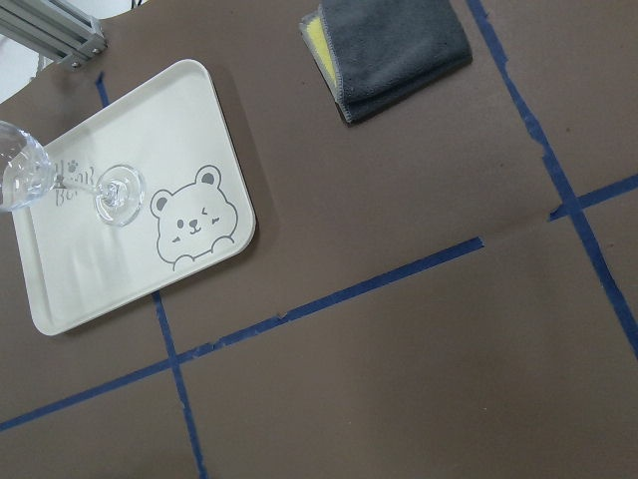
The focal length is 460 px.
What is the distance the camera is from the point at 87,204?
0.540 meters

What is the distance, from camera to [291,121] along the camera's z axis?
453 mm

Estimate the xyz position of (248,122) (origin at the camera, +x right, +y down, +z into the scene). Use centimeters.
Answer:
(-7.3, -11.8, 47.1)

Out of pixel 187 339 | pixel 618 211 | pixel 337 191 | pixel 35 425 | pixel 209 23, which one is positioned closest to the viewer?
pixel 618 211

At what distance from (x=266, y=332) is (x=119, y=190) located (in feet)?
0.791

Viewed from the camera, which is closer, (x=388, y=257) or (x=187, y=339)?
(x=388, y=257)

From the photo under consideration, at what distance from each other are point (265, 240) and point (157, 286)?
0.129 m

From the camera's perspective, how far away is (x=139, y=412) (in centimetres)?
48.5

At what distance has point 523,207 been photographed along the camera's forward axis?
0.369 metres

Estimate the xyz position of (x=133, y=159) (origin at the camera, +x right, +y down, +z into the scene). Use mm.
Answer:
(-212, -89, 521)

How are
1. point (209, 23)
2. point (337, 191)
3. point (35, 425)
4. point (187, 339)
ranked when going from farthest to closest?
point (35, 425)
point (209, 23)
point (187, 339)
point (337, 191)

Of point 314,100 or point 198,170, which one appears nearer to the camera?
point 314,100

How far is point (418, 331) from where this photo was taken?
389 mm

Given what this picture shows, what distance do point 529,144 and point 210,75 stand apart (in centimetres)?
32.7

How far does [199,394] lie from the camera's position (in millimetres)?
460

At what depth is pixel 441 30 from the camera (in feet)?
1.304

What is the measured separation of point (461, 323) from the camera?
377 mm

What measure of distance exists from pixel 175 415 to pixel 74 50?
42.8cm

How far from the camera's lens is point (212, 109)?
1.599 feet

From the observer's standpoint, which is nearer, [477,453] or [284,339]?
[477,453]

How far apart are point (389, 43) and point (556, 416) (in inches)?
13.18

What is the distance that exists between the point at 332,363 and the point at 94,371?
0.283 metres

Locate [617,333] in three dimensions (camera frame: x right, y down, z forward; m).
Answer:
(0.218, 0.070, 0.337)
